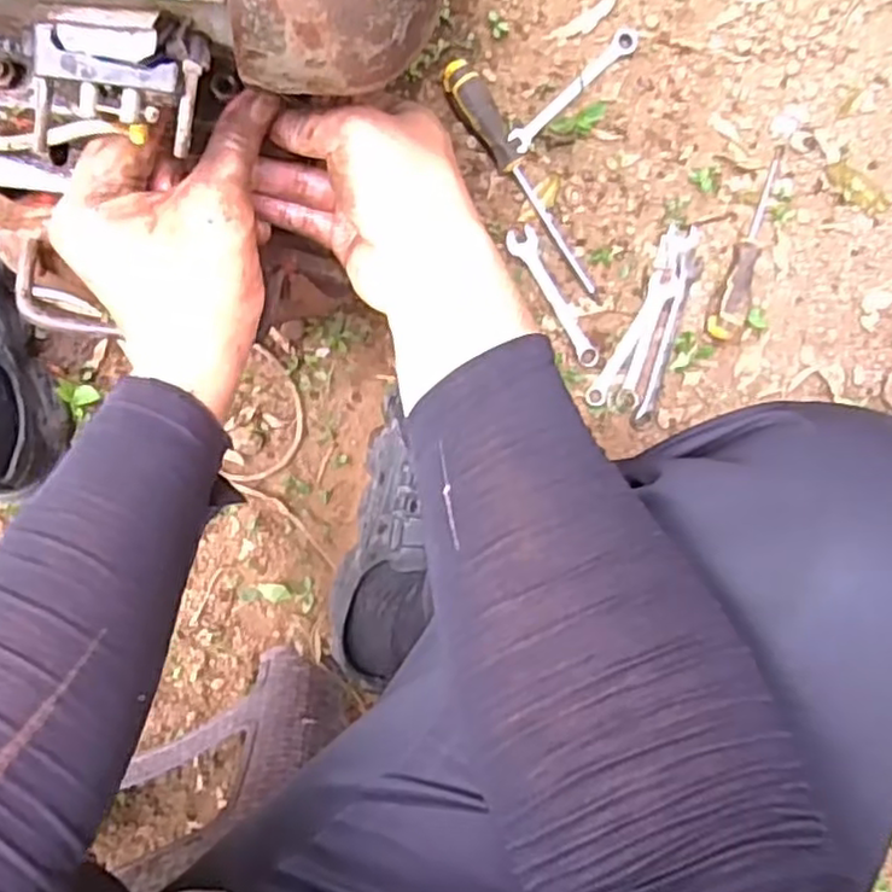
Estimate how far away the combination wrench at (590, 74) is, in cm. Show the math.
Opposite edges: (515, 146), (635, 31)
Physical size parallel to the image plane ≈ 15.7 cm
Size in pixels = sqrt((635 - 515)^2 + (146 - 31)^2) = 166 px
Focal length ≈ 790 px
Distance = focal length * physical size / size in pixels = 790 * 15.7 / 166 = 74.7 cm
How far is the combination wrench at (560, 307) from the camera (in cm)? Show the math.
Opposite edges: (515, 228), (588, 367)
Physical size parallel to the image plane ≈ 15.1 cm
Size in pixels = sqrt((588 - 515)^2 + (367 - 228)^2) = 157 px
Distance = focal length * physical size / size in pixels = 790 * 15.1 / 157 = 76.0 cm
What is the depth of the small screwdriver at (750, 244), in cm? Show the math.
Opposite edges: (786, 145), (717, 339)
Physical size parallel to the image plane ≈ 19.8 cm
Size in pixels = sqrt((786 - 717)^2 + (339 - 145)^2) = 206 px
Distance = focal length * physical size / size in pixels = 790 * 19.8 / 206 = 75.9 cm
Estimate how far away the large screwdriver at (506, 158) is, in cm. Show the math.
Opposite edges: (459, 58), (590, 297)
Physical size parallel to the image plane ≈ 25.5 cm
Size in pixels = sqrt((590 - 459)^2 + (297 - 58)^2) = 273 px
Distance = focal length * physical size / size in pixels = 790 * 25.5 / 273 = 73.8 cm
